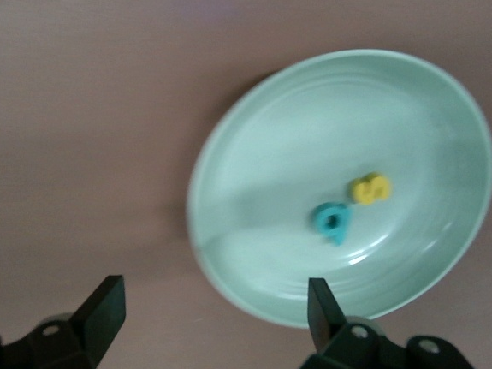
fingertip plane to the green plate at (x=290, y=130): 6.0 centimeters.
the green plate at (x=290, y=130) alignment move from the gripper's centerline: 4.4 centimeters right / 7.6 centimeters up.
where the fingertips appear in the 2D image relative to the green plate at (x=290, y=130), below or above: Below.
